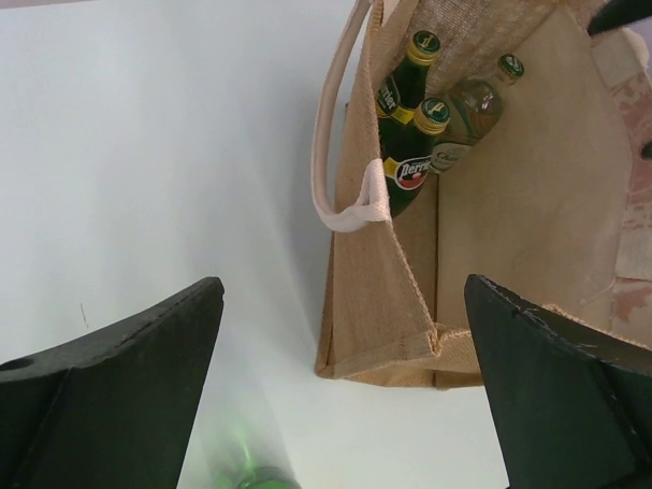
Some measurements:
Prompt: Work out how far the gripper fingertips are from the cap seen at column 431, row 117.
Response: Around 22.9 cm to the cap seen at column 431, row 117.

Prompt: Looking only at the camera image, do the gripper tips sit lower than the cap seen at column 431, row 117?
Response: Yes.

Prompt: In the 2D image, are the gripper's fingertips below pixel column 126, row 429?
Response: No.

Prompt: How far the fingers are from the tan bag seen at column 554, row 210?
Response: roughly 30.1 cm

